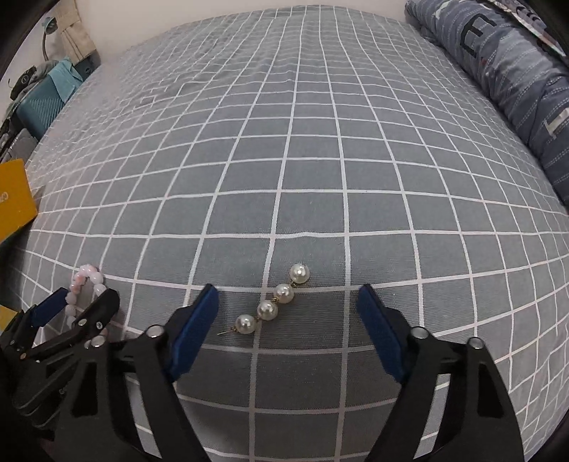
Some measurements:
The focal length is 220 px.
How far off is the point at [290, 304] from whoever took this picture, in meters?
0.121 meters

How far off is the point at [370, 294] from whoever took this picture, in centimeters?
9.9 centimeters

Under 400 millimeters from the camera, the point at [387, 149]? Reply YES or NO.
YES

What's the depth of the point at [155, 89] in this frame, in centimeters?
30.9 centimeters

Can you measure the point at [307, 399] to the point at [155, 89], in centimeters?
51.9 centimeters

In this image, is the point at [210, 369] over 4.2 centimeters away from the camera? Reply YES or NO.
YES

